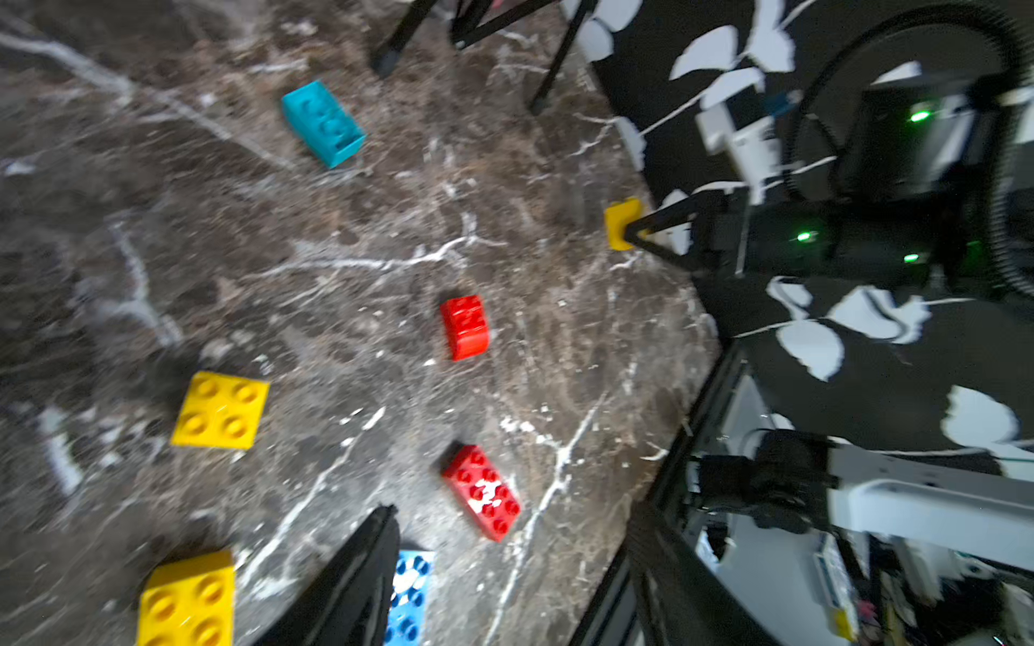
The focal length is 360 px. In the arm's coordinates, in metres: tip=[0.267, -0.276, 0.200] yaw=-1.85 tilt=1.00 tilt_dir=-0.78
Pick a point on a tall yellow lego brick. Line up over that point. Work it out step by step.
Tall yellow lego brick: pixel (224, 402)
Going straight down, the gripper lands at: (336, 484)
Offset right in the picture ≈ -0.068 m
Offset up in the picture ≈ 0.039 m
Picture right, in the arm's axes = (cos(yaw), sin(yaw)) = (cos(-1.85), sin(-1.85)) = (-0.276, -0.961)
Picture up, in the arm's axes = (-sin(yaw), cos(yaw)) = (0.961, -0.276)
Move = offset right × picture right + offset up × picture up = -0.068 × (-0.276, -0.961) + 0.039 × (0.961, -0.276) = (0.056, 0.055) m
Target = tip + move = (0.267, -0.276) + (0.056, 0.055) = (0.323, -0.221) m
Distance to move = √(0.056² + 0.055²) = 0.078 m
Lined up before the move (within 0.02 m)? 0.078 ≥ 0.02, so no
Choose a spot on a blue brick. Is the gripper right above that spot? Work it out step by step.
Blue brick: pixel (328, 131)
Going straight down, the gripper lands at: (336, 484)
Offset right in the picture ≈ -0.047 m
Offset up in the picture ≈ 0.228 m
Picture right, in the arm's axes = (cos(yaw), sin(yaw)) = (cos(-1.85), sin(-1.85)) = (-0.276, -0.961)
Picture up, in the arm's axes = (-sin(yaw), cos(yaw)) = (0.961, -0.276)
Move = offset right × picture right + offset up × picture up = -0.047 × (-0.276, -0.961) + 0.228 × (0.961, -0.276) = (0.232, -0.018) m
Target = tip + move = (0.267, -0.276) + (0.232, -0.018) = (0.499, -0.294) m
Distance to move = √(0.232² + (-0.018)²) = 0.233 m
Lined up (within 0.02 m)? 0.233 ≥ 0.02, so no
